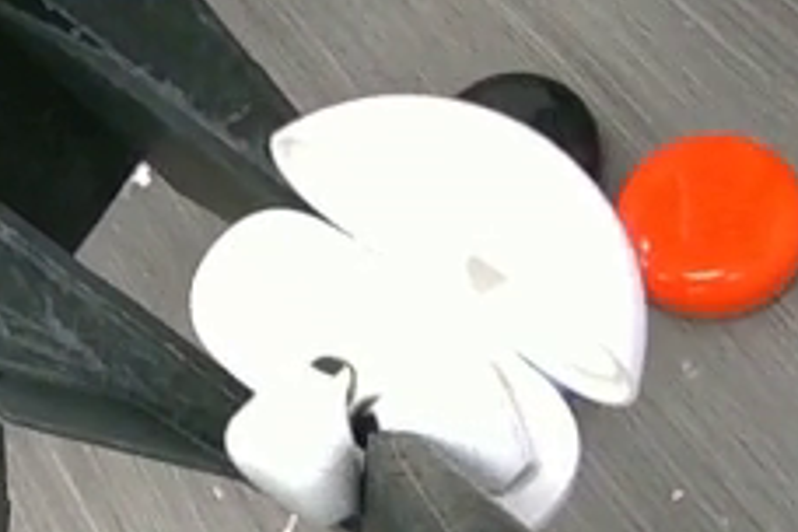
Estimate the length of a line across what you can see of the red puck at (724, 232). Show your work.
True size ≈ 4.8 cm
Opposite edges: (691, 138), (751, 309)
Apparent size = √((751 - 691)² + (309 - 138)²) = 181 px
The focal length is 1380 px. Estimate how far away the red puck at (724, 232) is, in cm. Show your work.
Depth = focal length · true size / apparent size = 1380 · 4.8 / 181 = 36.6 cm
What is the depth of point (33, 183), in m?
0.21
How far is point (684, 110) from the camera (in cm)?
38.7
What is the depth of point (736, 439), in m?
0.35
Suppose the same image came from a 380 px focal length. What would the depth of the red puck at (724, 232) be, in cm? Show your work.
Depth = focal length · true size / apparent size = 380 · 4.8 / 181 = 10.1 cm
